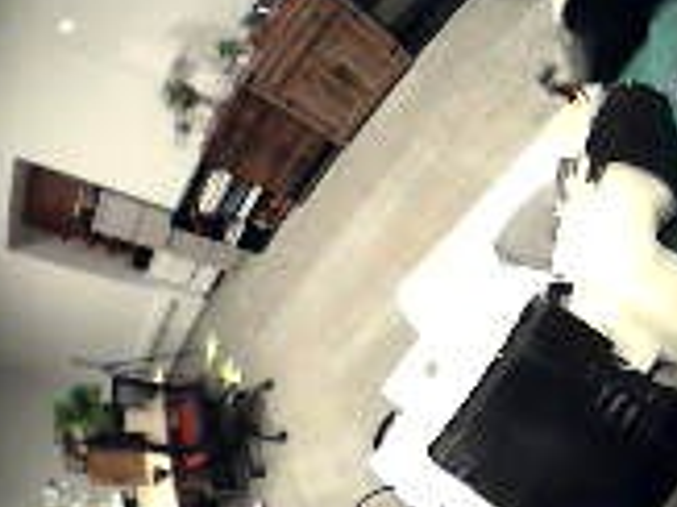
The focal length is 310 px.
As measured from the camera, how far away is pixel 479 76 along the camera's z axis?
4.858 ft

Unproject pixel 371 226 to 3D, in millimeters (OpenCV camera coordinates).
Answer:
(189, -156, 1788)

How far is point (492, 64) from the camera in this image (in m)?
1.43

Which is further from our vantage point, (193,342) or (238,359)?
(193,342)

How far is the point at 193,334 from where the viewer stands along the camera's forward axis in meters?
3.60

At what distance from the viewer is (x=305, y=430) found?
1.69 metres

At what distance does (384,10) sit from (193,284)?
312.7 centimetres

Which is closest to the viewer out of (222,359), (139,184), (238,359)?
(139,184)

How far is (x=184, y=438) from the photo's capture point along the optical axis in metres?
1.74

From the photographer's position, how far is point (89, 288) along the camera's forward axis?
8.936 feet

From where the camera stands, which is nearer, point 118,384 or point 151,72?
point 118,384

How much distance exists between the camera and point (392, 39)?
1.83 metres

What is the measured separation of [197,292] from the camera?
328.6 cm

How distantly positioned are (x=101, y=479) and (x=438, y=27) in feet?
13.56

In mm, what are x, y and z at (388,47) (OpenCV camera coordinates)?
(316, -1369, 1854)

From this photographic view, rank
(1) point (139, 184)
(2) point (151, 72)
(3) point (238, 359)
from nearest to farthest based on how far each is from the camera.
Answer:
(2) point (151, 72) → (1) point (139, 184) → (3) point (238, 359)

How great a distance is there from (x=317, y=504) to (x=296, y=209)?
6.825 feet

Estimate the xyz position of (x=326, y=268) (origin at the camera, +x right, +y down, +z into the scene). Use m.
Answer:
(-0.080, 0.092, 1.998)

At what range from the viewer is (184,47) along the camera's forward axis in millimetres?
1718

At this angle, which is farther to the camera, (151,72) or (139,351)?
(139,351)

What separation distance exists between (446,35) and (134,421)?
11.929 ft

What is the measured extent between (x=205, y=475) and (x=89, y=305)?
2172 mm

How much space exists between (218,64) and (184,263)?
1940 mm
